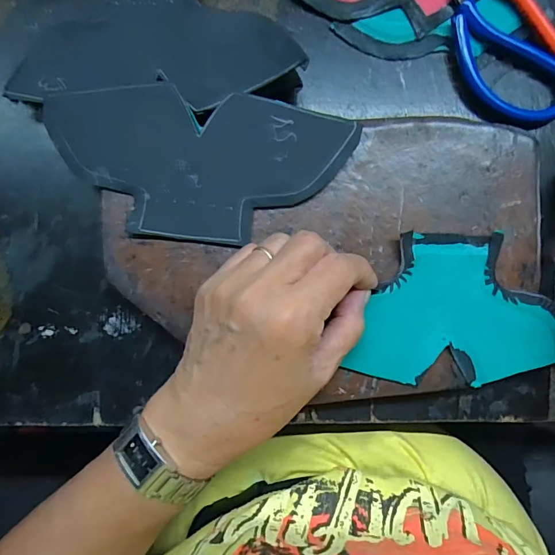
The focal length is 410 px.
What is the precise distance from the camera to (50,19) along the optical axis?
0.256 meters

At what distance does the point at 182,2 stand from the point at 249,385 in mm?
235

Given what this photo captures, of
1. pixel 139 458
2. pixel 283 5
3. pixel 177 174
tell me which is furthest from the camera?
pixel 283 5

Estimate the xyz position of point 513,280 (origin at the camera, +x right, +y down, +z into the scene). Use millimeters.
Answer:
(150, 2, 258)

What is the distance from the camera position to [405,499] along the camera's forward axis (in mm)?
238

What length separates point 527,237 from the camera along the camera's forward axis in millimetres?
259

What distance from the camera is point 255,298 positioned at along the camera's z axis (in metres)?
0.189

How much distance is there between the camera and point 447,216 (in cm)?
25.7

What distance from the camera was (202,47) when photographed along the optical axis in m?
0.253

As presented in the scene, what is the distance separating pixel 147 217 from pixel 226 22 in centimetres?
13.1

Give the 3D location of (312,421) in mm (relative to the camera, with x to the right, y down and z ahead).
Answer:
(24, 96, 270)

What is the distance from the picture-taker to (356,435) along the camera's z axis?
293 millimetres

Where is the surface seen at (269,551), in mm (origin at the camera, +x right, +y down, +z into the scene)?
(-4, 130, 192)

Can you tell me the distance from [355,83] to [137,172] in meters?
0.156

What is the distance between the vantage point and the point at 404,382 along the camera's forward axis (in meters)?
0.254

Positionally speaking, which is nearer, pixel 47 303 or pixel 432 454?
pixel 47 303

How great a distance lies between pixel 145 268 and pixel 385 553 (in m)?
0.200

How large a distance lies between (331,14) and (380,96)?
0.203ft

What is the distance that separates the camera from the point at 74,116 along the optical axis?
0.241 m

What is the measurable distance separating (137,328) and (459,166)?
0.232 metres

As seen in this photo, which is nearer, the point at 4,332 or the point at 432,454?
the point at 4,332

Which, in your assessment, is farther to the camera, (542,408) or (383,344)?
(542,408)

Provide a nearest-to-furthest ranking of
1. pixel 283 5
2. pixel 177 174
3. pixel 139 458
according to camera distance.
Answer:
1. pixel 139 458
2. pixel 177 174
3. pixel 283 5
